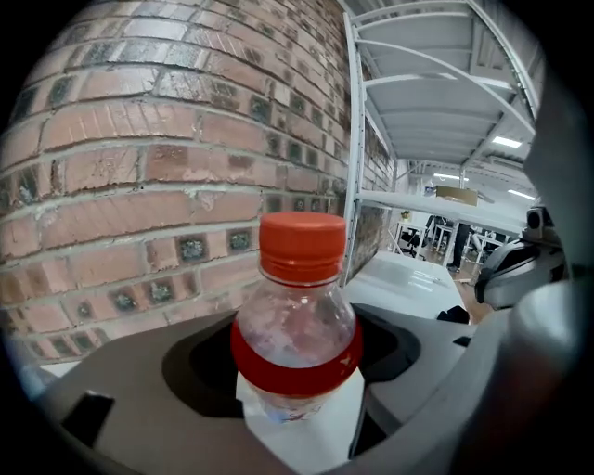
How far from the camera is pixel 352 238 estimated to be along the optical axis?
1.499ft

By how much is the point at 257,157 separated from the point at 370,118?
71.6 centimetres

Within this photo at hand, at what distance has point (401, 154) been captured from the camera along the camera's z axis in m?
0.883

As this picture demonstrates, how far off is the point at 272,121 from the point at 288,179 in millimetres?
124

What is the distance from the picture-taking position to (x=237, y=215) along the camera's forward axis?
0.229m

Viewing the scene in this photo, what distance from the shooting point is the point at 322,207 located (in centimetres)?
40.7

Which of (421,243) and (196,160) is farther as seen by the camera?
(421,243)

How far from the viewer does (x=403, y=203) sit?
31.7 cm

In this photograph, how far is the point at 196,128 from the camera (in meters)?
0.147

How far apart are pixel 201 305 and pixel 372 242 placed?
108.5 centimetres

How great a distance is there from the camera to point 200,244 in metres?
0.193

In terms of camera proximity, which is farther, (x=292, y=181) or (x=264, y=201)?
(x=292, y=181)

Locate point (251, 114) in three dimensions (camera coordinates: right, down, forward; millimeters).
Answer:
(-82, -213, 197)

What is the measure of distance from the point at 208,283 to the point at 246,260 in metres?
0.081

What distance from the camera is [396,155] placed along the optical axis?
3.050 feet

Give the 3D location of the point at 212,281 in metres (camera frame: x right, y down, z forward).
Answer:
(-0.148, 0.081, 0.216)

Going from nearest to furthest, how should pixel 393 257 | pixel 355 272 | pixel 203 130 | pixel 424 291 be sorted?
1. pixel 203 130
2. pixel 424 291
3. pixel 355 272
4. pixel 393 257

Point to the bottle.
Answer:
(295, 315)
